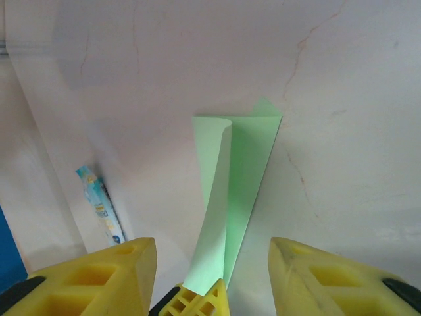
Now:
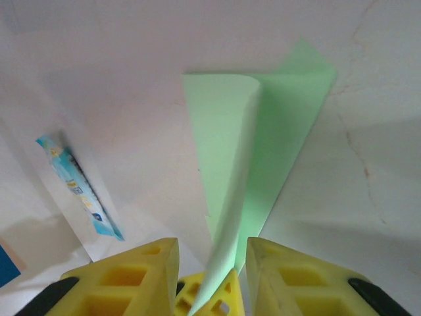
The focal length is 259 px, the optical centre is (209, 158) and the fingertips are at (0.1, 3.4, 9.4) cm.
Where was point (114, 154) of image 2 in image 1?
[138, 180]
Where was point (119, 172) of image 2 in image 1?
[140, 195]
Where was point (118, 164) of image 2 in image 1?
[139, 189]
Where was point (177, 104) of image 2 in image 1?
[187, 138]
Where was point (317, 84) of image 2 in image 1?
[271, 123]
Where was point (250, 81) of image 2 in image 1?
[226, 121]
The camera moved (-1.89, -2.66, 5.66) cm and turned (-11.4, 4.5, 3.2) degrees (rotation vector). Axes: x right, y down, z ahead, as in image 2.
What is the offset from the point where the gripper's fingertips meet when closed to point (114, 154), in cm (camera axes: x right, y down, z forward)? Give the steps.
In image 1: (138, 180)
Lens distortion: small
Corrected for the turn = (138, 180) rotated by (11.4, -4.5, -3.2) degrees = (115, 133)
Shift in y = 133 − 154 = -21 px
Pixels from centre = 133 − 158 = -25 px
Depth = (focal length × move down − pixels from centre × move ahead) ÷ shift = (259 × (-2.66) − (-25) × 5.66) ÷ (-21) = (-688.94 − (-141.5)) ÷ (-21) = -547.44 ÷ (-21) = 26.1 cm
Right of the camera = (x − centre x) × depth ÷ focal length = (114 − 209) × 26.1 ÷ 259 = -9.6 cm
Down from the camera = (y − centre y) × depth ÷ focal length = (154 − 158) × 26.1 ÷ 259 = -0.4 cm
From the fingertips = (right, down, depth) − fingertips = (-9.6, -0.4, 26.1) − (0.1, 3.4, 9.4) = (-9.7, -3.8, 16.7) cm
Between the fingers? no
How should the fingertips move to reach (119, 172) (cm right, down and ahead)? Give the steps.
In image 1: (140, 195)
Lens distortion: small
Corrected for the turn = (140, 195) rotated by (11.4, -4.5, -3.2) degrees = (119, 148)
Shift in y = 148 − 172 = -24 px
Pixels from centre = 148 − 158 = -10 px
Depth = (focal length × move down − pixels from centre × move ahead) ÷ shift = (259 × (-2.66) − (-10) × 5.66) ÷ (-24) = (-688.94 − (-56.6)) ÷ (-24) = -632.34 ÷ (-24) = 26.3 cm
Right of the camera = (x − centre x) × depth ÷ focal length = (119 − 209) × 26.3 ÷ 259 = -9.1 cm
Down from the camera = (y − centre y) × depth ÷ focal length = (172 − 158) × 26.3 ÷ 259 = 1.4 cm
From the fingertips = (right, down, depth) − fingertips = (-9.1, 1.4, 26.3) − (0.1, 3.4, 9.4) = (-9.2, -2.0, 16.9) cm
Between the fingers? no
